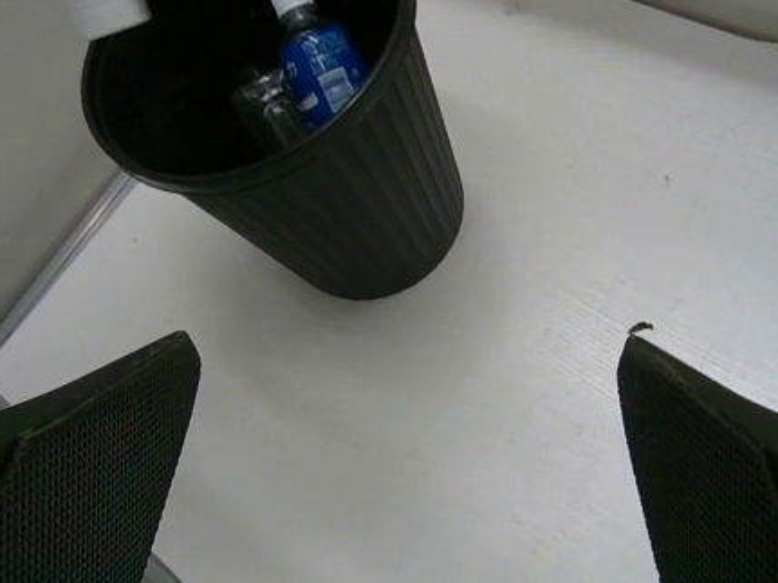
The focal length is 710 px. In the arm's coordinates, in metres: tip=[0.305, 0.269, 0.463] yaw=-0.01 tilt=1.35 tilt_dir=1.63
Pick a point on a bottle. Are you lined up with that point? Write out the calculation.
Bottle: pixel (324, 69)
Going straight down, the gripper lands at: (583, 539)
Gap right in the image: about -0.154 m
Gap up in the image: about 0.324 m
Image right, in the arm's axes = (cos(yaw), sin(yaw)) = (cos(-0.01), sin(-0.01)) = (1.000, -0.010)
Image up, in the arm's axes = (-sin(yaw), cos(yaw)) = (0.010, 1.000)
Move = gap right * image right + gap up * image up = -0.154 * (1.000, -0.010) + 0.324 * (0.010, 1.000) = (-0.151, 0.326) m
New position = tip + move = (0.305, 0.269) + (-0.151, 0.326) = (0.154, 0.595) m
Length of the move = sqrt((-0.151)^2 + 0.326^2) = 0.359 m
Lined up (within 0.02 m)? 0.359 >= 0.02, so no
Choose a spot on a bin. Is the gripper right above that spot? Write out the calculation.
Bin: pixel (356, 208)
Going straight down, the gripper lands at: (583, 539)
Gap right in the image: about -0.126 m
Gap up in the image: about 0.206 m
Image right, in the arm's axes = (cos(yaw), sin(yaw)) = (cos(-0.01), sin(-0.01)) = (1.000, -0.010)
Image up, in the arm's axes = (-sin(yaw), cos(yaw)) = (0.010, 1.000)
Move = gap right * image right + gap up * image up = -0.126 * (1.000, -0.010) + 0.206 * (0.010, 1.000) = (-0.124, 0.207) m
New position = tip + move = (0.305, 0.269) + (-0.124, 0.207) = (0.181, 0.476) m
Length of the move = sqrt((-0.124)^2 + 0.207^2) = 0.241 m
Lined up (within 0.02 m)? 0.241 >= 0.02, so no
